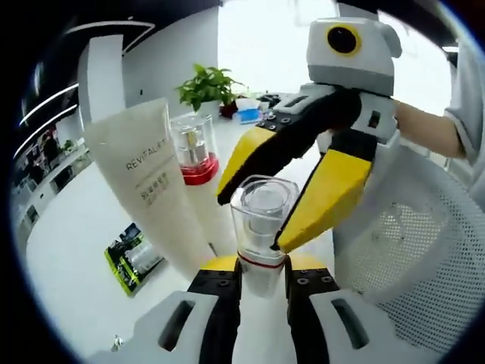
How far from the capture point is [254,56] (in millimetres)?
1643

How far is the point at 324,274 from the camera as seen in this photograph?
0.253ft

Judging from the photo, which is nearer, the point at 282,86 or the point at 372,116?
the point at 372,116

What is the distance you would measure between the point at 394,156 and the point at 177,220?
13.5 cm

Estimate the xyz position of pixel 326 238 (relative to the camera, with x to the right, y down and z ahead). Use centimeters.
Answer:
(9.8, 7.5, 21.0)

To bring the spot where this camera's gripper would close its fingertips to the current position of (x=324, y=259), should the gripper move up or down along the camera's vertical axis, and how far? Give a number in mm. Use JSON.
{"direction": "down", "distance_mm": 45}

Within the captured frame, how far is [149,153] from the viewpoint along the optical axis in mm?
69

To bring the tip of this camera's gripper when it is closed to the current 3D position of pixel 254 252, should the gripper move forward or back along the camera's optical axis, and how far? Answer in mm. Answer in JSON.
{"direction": "back", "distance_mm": 37}

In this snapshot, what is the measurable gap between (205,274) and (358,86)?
0.167m

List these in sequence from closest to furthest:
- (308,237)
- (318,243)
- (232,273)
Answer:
(308,237) → (232,273) → (318,243)

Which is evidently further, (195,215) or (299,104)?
(195,215)

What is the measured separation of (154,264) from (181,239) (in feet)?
0.414

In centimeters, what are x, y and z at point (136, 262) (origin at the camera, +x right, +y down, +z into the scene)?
(-15.6, 9.7, 14.2)

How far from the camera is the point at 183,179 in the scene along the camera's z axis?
0.107 m

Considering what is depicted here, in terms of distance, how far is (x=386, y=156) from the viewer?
61 mm

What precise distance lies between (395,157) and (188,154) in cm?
13.5

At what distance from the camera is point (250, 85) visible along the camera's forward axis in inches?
74.59

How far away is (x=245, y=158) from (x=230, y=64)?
2390 millimetres

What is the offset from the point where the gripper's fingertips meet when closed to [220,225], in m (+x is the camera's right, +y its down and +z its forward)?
(-0.035, -0.013, 0.027)

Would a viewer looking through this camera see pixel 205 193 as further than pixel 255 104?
No

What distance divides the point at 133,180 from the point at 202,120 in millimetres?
75

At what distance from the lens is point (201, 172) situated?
118 mm

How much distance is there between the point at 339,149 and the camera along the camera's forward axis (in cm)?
6.3

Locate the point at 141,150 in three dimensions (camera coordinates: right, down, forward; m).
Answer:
(-0.059, -0.018, 0.064)

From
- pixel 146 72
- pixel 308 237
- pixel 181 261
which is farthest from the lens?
pixel 146 72

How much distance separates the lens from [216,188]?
0.132m

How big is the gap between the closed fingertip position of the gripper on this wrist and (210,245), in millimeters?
54
